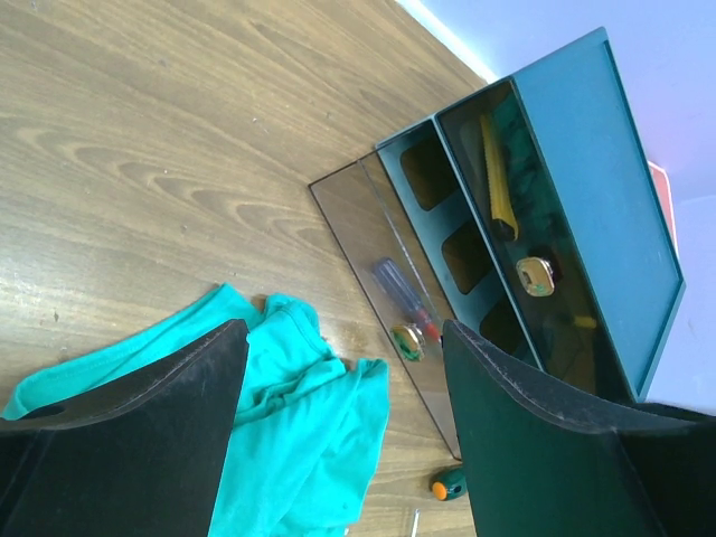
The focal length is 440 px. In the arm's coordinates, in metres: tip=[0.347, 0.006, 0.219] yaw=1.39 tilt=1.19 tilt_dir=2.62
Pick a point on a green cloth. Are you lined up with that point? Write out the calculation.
Green cloth: pixel (311, 416)
Where the gripper would land if lowered straight down: (167, 344)
Error right in the image ≈ 0.084 m
Error up in the image ≈ -0.050 m
Image right, in the arm's axes = (cos(yaw), sin(yaw)) = (cos(1.39), sin(1.39)) = (0.180, 0.984)
Image up, in the arm's axes = (-sin(yaw), cos(yaw)) = (-0.984, 0.180)
Move = error right · image right + error up · image up = 0.084 · (0.180, 0.984) + (-0.050) · (-0.984, 0.180) = (0.064, 0.074) m
New position = tip + move = (0.347, 0.006) + (0.064, 0.074) = (0.411, 0.080) m
Length of the move = √(0.064² + 0.074²) = 0.098 m
Lined up (within 0.02 m)? 0.098 ≥ 0.02, so no
